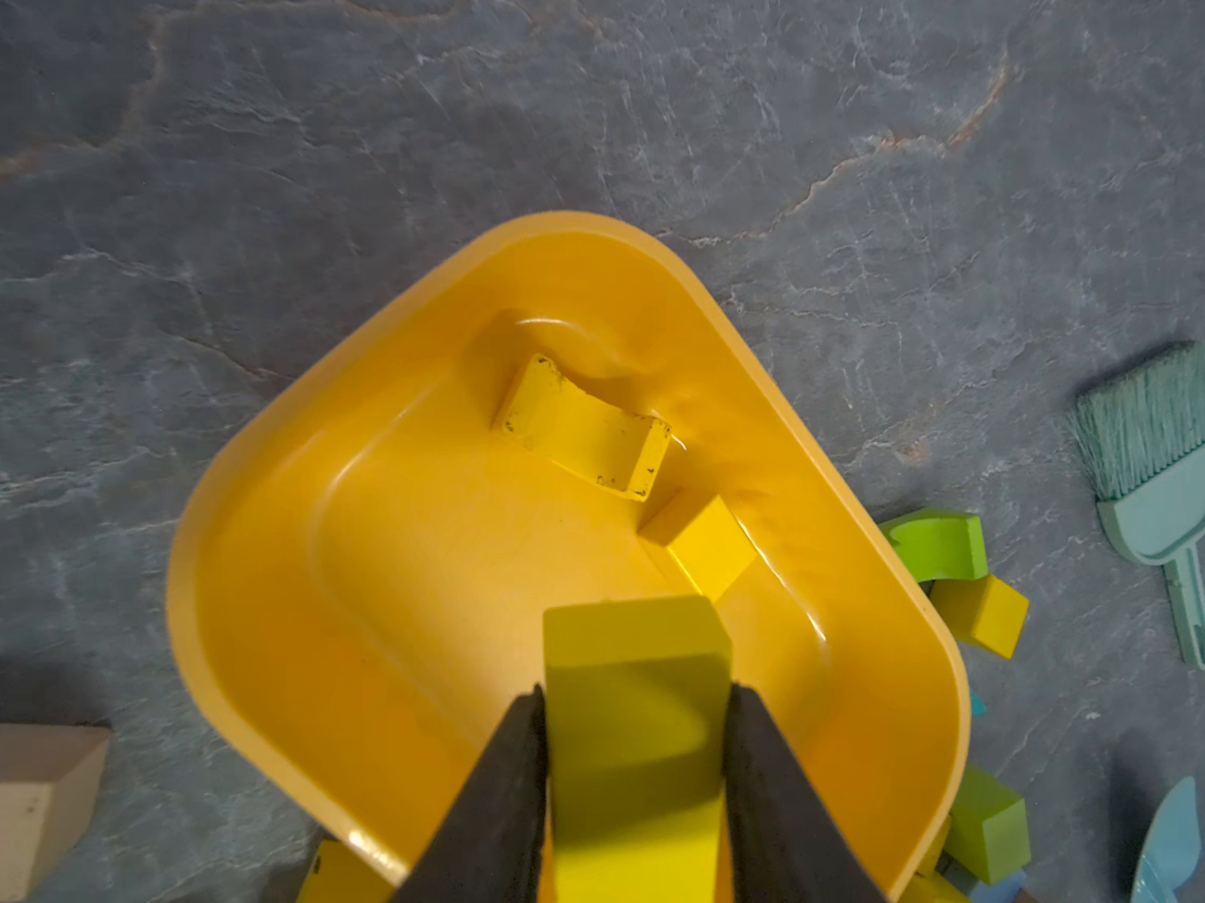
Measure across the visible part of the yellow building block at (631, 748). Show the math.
True size ≈ 2.7 cm
Opposite edges: (549, 748), (721, 748)
Size in pixels = 721 − 549 = 172 px
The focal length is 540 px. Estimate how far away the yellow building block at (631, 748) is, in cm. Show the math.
Distance from the camera = focal length × true size / size in pixels = 540 × 2.7 / 172 = 8.5 cm
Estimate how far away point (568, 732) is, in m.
0.080
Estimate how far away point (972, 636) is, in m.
0.248
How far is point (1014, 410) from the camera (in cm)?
30.0
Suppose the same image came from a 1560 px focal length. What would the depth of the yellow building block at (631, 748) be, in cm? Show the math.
Distance from the camera = focal length × true size / size in pixels = 1560 × 2.7 / 172 = 24.5 cm
